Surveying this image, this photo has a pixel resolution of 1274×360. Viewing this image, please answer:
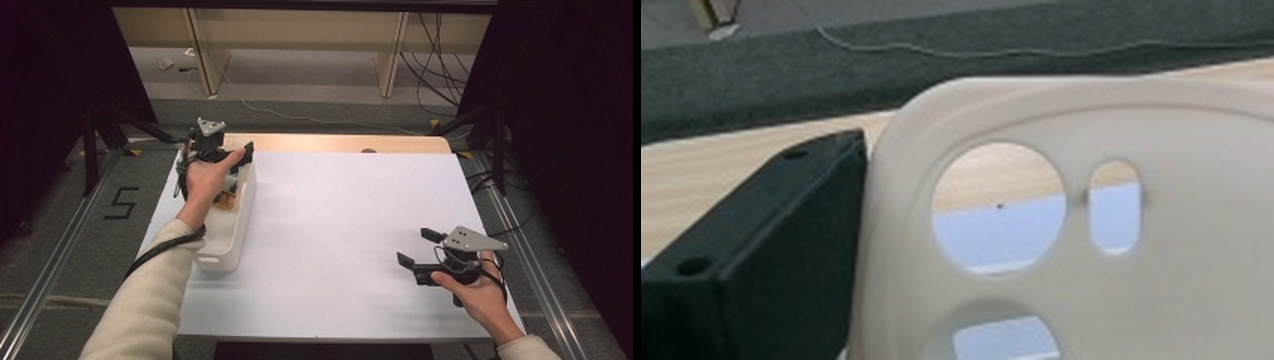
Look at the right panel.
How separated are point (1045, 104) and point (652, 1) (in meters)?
1.903

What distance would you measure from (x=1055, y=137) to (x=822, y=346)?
0.125 ft

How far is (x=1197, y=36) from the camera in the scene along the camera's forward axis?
4.727 feet

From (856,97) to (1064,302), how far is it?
138.3 cm

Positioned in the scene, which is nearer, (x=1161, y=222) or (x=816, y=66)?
(x=1161, y=222)

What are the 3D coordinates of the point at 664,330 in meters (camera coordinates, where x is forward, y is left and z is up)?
(0.071, 0.027, -0.014)

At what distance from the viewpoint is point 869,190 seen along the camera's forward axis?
9.5 centimetres

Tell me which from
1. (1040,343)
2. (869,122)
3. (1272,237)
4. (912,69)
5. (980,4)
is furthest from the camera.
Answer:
(980,4)

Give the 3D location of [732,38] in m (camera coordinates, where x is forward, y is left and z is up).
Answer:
(1.638, 0.501, 0.326)

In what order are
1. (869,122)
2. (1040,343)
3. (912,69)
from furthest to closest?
(912,69) > (869,122) > (1040,343)

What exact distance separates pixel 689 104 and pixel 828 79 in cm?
27.7

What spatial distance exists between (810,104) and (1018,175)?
1.157 metres

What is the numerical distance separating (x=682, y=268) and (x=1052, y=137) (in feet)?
0.147

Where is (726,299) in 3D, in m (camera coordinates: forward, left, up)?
(0.069, 0.021, -0.011)

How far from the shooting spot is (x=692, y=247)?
0.245 feet

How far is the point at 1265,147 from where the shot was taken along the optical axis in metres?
0.084

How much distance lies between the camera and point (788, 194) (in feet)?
0.268

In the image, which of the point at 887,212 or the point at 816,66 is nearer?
the point at 887,212

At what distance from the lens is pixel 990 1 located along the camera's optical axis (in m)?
1.631

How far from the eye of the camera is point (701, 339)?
0.071 metres

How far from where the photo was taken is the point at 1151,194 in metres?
0.087

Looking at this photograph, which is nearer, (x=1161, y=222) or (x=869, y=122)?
(x=1161, y=222)

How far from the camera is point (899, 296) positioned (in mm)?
93
